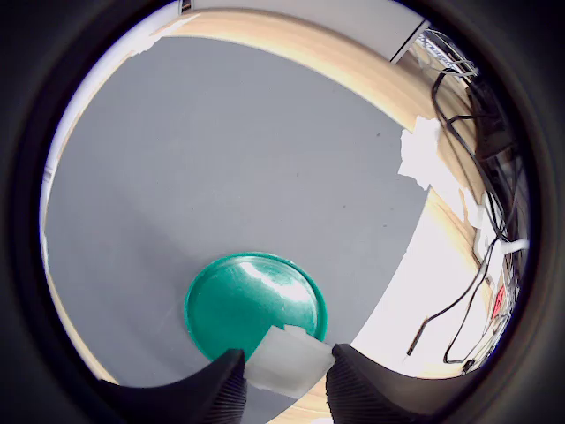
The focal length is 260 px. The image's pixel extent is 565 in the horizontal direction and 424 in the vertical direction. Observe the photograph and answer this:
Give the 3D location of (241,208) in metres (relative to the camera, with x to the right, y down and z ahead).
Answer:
(-0.026, -0.006, 0.147)

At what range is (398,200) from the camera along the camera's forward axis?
0.16 meters

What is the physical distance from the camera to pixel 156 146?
14.6 cm

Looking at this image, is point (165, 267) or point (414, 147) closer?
point (165, 267)

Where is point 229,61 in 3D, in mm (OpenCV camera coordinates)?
(-47, -135, 162)

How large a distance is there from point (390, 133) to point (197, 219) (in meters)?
0.15

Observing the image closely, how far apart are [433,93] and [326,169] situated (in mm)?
183

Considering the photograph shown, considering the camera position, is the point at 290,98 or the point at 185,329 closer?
the point at 185,329

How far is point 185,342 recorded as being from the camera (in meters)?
0.13

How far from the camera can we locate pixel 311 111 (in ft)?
0.53

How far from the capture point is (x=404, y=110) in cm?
17.3

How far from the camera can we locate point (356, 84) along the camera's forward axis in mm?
170

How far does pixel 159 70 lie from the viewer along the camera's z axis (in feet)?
0.51

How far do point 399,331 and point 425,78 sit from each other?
0.28m

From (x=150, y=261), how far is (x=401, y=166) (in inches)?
7.38

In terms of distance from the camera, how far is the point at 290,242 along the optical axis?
0.482 ft

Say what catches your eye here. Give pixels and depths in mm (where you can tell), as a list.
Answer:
- white terminal (288, 359)
- green lid (243, 305): 136 mm
